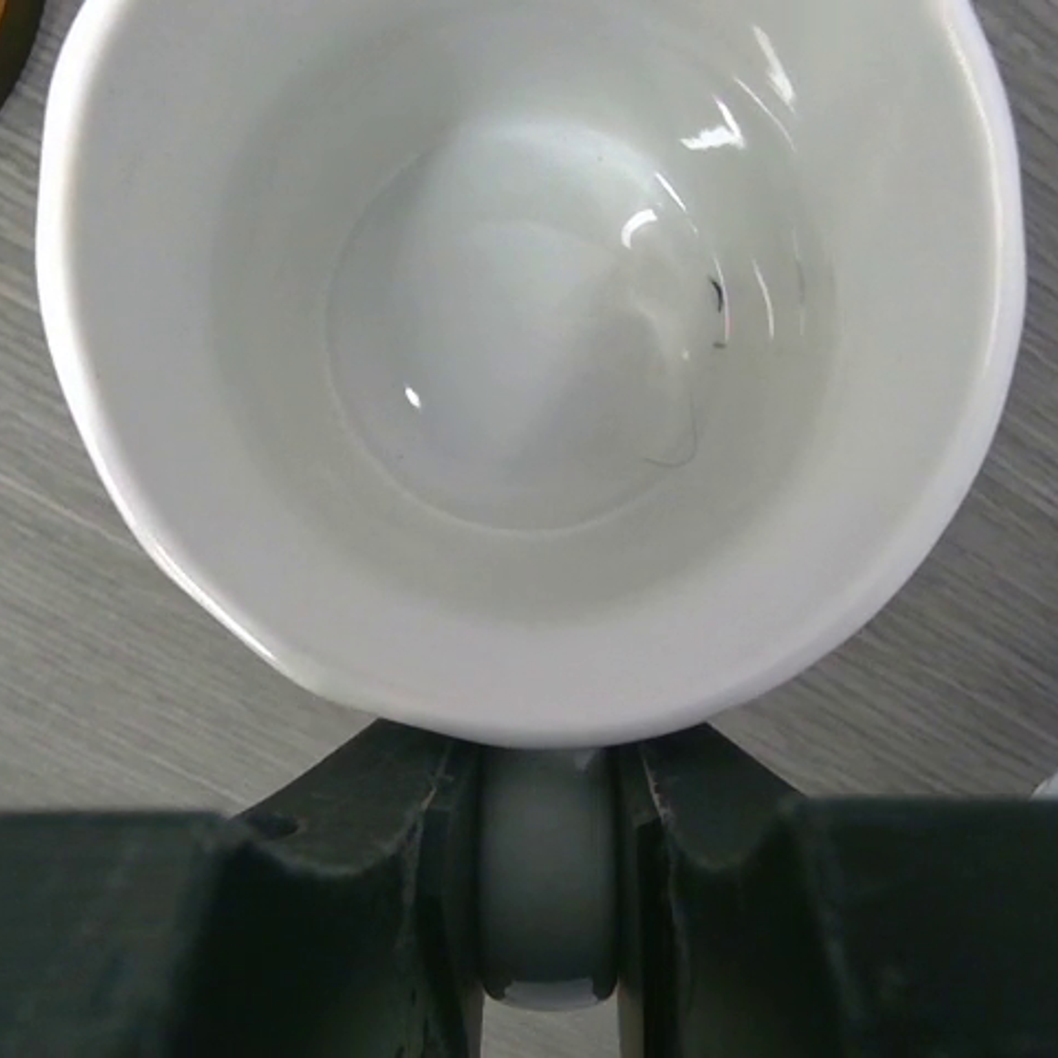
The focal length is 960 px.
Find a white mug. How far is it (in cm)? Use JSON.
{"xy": [530, 276], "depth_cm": 12.8}
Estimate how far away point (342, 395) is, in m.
0.122
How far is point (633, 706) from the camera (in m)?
0.091
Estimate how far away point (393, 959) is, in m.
0.070
